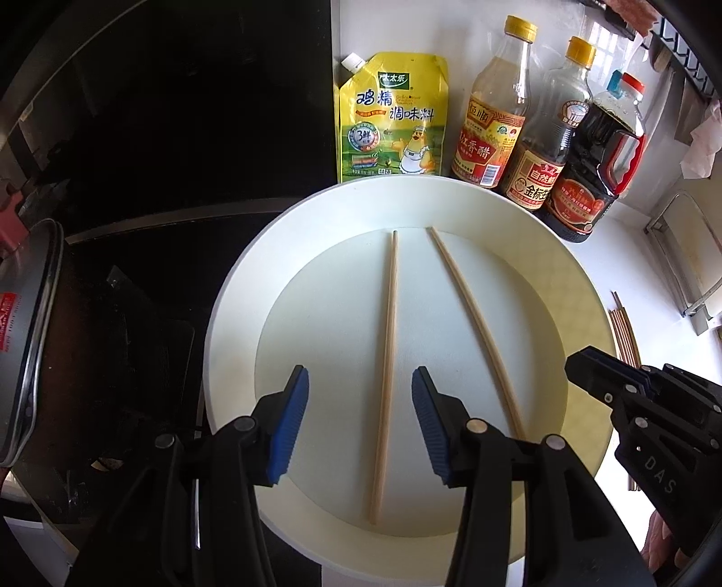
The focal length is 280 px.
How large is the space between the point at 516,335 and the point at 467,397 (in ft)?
0.239

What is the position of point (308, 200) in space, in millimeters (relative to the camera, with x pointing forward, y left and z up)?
(195, 39, 76)

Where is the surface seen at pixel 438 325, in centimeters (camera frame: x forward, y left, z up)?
(21.2, -6.2, -1.9)

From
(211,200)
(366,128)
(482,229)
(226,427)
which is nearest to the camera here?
(226,427)

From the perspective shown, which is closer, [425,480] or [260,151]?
[425,480]

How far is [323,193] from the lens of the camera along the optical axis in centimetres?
19.9

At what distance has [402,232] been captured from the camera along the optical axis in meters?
0.254

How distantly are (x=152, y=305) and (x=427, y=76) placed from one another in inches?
14.38

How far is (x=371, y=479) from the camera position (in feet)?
0.506

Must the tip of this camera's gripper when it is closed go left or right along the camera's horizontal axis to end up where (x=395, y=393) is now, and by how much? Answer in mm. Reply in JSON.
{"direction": "right", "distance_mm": 25}

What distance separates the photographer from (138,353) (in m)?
0.159

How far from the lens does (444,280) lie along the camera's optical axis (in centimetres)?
23.1

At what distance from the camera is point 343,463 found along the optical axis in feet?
0.527

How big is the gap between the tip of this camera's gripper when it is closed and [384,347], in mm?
73

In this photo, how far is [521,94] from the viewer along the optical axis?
7.25 inches

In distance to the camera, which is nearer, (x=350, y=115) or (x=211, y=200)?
(x=350, y=115)

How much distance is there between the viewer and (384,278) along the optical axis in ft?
0.754

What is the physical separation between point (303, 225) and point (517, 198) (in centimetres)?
26.6

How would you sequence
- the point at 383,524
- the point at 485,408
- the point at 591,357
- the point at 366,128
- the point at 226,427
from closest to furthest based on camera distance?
1. the point at 226,427
2. the point at 591,357
3. the point at 383,524
4. the point at 485,408
5. the point at 366,128

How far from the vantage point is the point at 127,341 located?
15.6 cm

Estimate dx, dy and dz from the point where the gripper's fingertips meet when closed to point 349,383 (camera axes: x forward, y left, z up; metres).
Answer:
(0.059, 0.008, -0.022)

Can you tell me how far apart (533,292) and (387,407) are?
0.177 meters

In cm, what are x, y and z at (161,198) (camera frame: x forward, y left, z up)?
(27.7, 26.2, 13.7)

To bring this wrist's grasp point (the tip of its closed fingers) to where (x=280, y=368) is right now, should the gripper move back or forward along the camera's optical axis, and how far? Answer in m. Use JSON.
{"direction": "forward", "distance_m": 0.061}

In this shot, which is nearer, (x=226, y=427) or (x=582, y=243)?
(x=226, y=427)

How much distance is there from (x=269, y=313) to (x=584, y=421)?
26.8cm

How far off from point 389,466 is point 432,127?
0.338 meters
